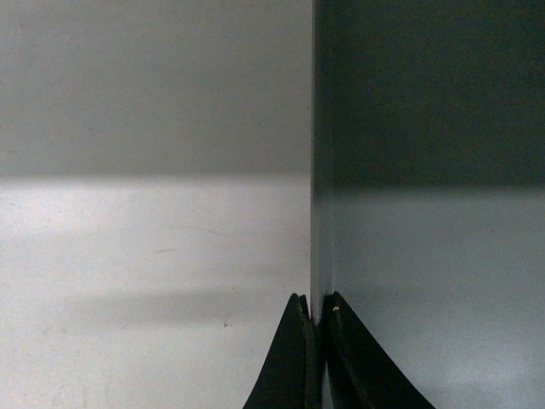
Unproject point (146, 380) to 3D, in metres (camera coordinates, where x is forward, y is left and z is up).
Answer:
(0.183, 0.061, -0.085)

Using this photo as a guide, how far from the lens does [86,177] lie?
0.718 feet

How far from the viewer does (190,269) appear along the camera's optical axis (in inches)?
7.90

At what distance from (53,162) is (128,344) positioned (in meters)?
0.113

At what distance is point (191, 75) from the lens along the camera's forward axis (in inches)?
9.63

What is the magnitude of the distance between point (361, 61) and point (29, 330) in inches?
7.63

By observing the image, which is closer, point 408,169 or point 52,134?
point 408,169

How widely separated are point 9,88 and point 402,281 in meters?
0.253

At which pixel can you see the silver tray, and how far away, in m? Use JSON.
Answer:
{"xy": [440, 223], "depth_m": 0.112}

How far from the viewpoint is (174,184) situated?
219mm

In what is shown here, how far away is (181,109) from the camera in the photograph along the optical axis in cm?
23.7

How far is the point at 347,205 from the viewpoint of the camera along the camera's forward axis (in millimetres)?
120

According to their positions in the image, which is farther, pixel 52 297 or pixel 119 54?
pixel 119 54

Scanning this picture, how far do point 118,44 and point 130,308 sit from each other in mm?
167

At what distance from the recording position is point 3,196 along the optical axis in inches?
8.33

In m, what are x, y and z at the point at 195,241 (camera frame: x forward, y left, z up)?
(0.206, 0.041, -0.020)

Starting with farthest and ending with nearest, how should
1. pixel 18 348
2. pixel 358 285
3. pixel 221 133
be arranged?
pixel 221 133 → pixel 18 348 → pixel 358 285

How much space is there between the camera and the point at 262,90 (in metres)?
0.226
